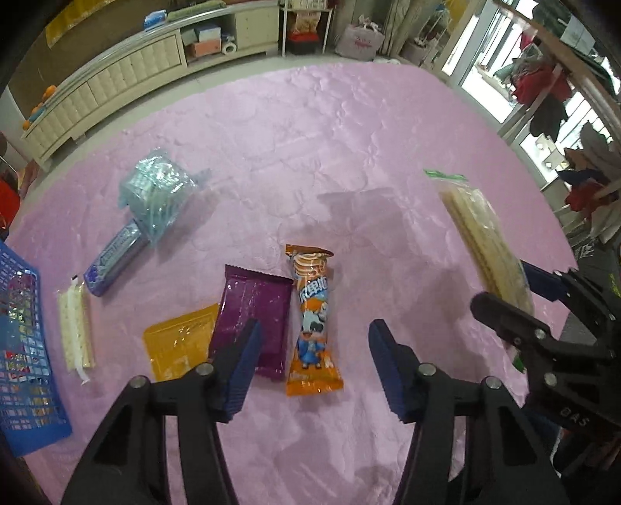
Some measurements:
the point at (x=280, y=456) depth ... 0.132 m.
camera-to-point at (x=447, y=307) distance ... 0.185 m.
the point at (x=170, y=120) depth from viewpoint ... 0.232 m.
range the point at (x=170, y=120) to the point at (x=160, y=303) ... 0.242 m.
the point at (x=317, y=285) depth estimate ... 0.159 m.
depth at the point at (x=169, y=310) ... 0.161 m.
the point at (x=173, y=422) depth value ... 0.130 m.
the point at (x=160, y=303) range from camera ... 0.162 m.
